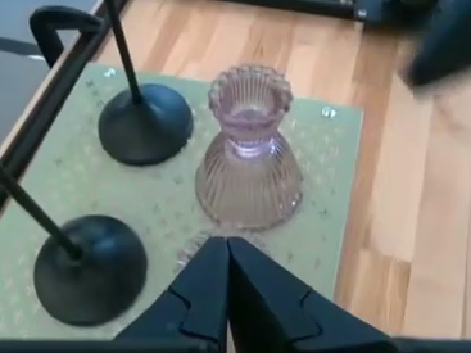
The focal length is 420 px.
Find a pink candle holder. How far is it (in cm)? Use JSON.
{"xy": [248, 150], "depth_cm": 21.9}
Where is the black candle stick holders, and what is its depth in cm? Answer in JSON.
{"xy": [91, 270], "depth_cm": 23.7}
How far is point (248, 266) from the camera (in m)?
0.086
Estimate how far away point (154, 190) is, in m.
0.286
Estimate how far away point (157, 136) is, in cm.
29.0
